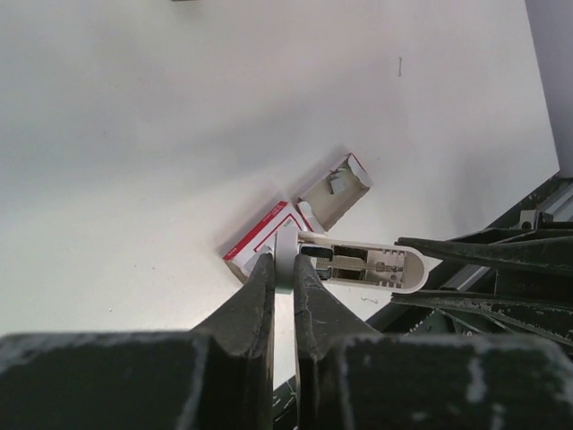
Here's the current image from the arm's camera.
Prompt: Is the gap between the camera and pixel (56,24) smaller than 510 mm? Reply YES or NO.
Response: YES.

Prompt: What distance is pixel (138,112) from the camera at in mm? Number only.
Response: 263

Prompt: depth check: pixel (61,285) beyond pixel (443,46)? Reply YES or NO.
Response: NO.

